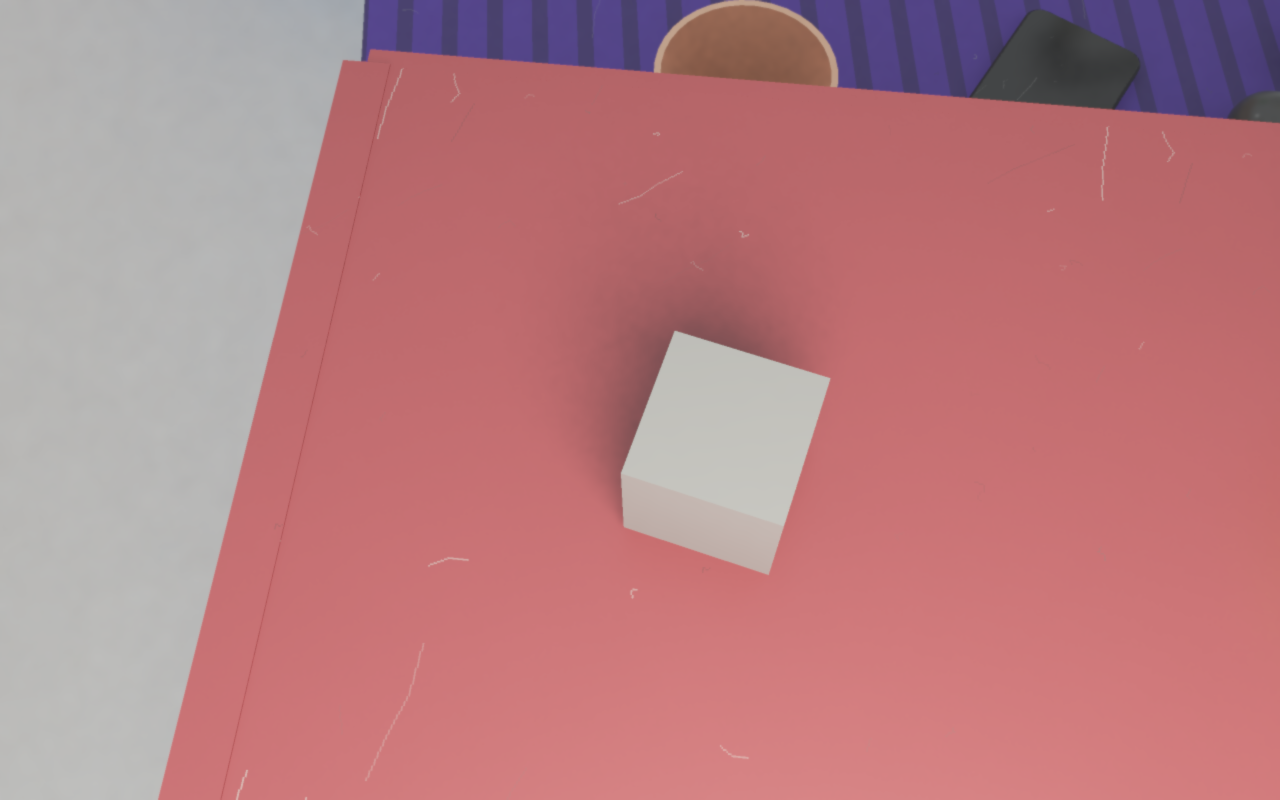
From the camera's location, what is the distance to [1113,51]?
70.7 cm

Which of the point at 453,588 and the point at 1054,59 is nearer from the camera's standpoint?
the point at 453,588

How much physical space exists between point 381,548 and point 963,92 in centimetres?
58.0

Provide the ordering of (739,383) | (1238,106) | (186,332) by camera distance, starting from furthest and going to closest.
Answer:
(186,332)
(1238,106)
(739,383)

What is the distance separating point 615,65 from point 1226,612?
56.9 cm

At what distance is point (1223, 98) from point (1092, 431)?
1.883 ft

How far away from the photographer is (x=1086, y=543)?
8.19 inches

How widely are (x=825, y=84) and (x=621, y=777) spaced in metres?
0.451

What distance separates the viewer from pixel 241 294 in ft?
5.328

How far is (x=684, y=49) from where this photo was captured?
0.600 metres

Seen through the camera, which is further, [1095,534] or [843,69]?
[843,69]

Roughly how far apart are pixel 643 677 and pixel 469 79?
122 mm

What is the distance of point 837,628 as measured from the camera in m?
0.203

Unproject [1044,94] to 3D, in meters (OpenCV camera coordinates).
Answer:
(0.223, -0.168, 0.696)

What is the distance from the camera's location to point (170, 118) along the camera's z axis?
5.699 ft

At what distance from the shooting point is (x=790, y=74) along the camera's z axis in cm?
61.6

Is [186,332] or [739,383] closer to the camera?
[739,383]

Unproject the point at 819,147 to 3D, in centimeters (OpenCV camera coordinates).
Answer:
(3.4, -4.8, 24.0)

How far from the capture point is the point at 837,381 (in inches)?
8.67

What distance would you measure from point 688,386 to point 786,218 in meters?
0.056

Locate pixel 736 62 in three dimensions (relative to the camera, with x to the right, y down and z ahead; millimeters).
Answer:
(48, -167, 623)

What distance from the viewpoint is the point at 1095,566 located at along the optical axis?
0.677 ft

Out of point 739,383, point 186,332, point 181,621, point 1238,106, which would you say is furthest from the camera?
point 186,332
